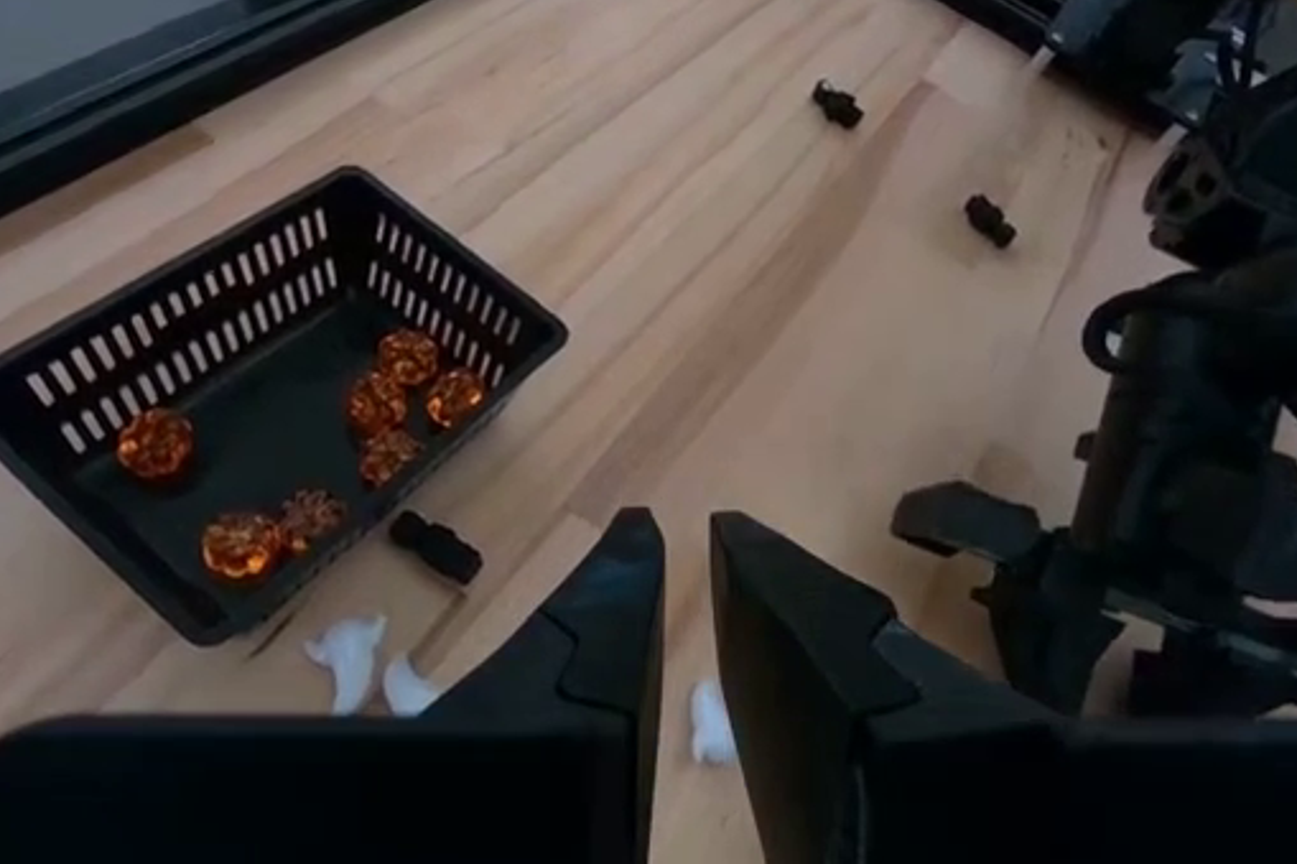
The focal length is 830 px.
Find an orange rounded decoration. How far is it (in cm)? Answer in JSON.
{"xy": [154, 439], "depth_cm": 28.2}
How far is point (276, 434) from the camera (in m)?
0.31
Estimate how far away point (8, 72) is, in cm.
42.0
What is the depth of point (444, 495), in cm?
31.1
